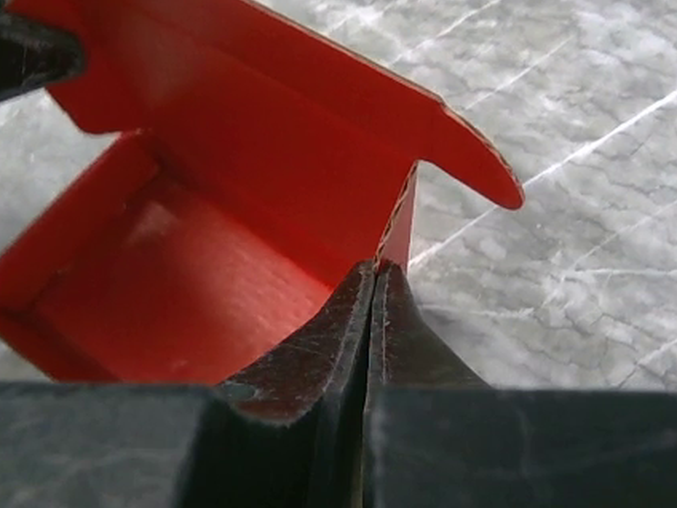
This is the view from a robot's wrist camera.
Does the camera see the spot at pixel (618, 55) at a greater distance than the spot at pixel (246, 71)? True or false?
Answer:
true
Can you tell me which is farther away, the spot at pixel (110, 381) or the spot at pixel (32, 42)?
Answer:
the spot at pixel (110, 381)
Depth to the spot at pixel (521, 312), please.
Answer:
222 mm
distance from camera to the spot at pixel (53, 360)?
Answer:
235 mm
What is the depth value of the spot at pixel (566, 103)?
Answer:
235 mm
